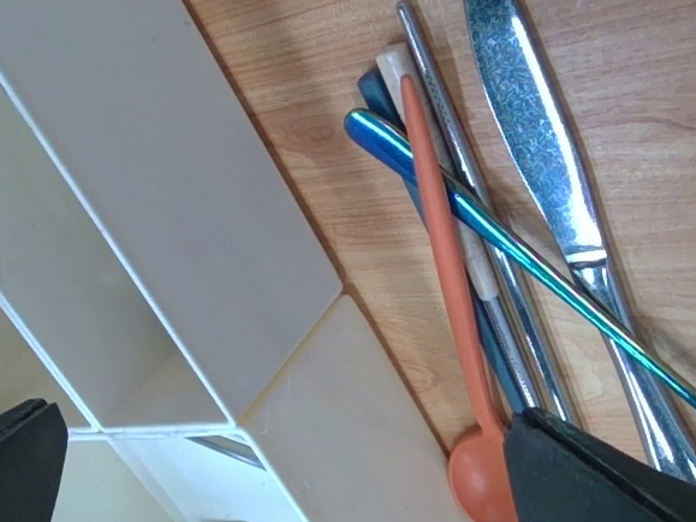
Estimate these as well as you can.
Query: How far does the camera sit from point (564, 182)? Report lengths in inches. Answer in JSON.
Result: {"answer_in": 8.3}
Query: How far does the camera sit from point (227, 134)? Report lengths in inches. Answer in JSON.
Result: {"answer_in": 9.5}
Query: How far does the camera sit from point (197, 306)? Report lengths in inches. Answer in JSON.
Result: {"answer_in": 8.6}
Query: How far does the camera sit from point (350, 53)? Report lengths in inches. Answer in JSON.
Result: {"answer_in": 8.7}
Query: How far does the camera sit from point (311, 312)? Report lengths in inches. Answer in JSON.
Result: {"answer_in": 10.1}
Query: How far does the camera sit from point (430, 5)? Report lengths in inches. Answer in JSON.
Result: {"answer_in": 8.0}
